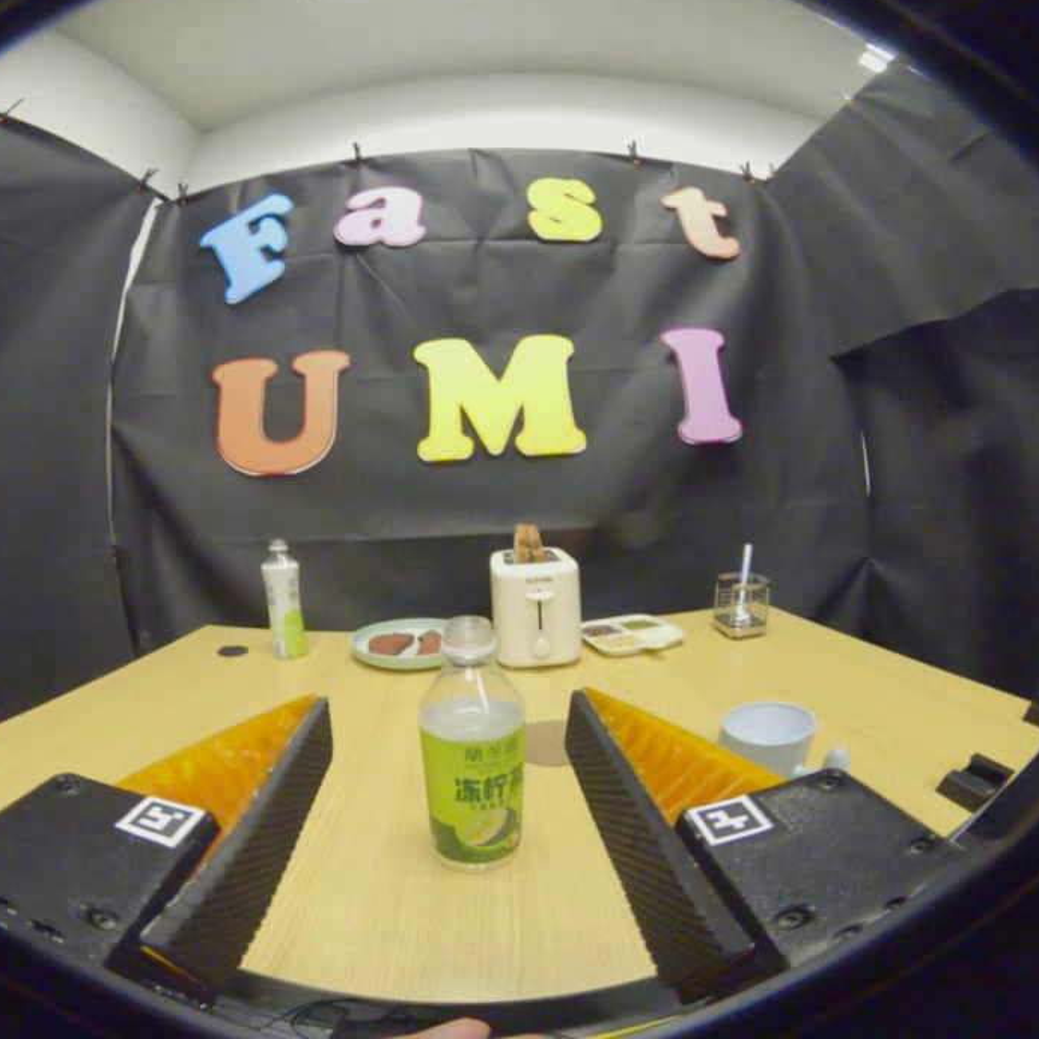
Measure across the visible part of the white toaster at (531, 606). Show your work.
Real span ≈ 11.7 cm
Edges: (493, 609), (579, 604)
Apparent span = sqrt((579 - 493)^2 + (609 - 604)^2) = 86 px
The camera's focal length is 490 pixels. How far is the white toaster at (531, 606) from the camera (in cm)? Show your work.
Depth = focal length * real span / apparent span = 490 * 11.7 / 86 = 66.7 cm
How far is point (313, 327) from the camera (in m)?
0.949
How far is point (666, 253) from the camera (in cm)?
94.2
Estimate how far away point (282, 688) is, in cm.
56.1
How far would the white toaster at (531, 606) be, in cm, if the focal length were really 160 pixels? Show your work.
Depth = focal length * real span / apparent span = 160 * 11.7 / 86 = 21.8 cm
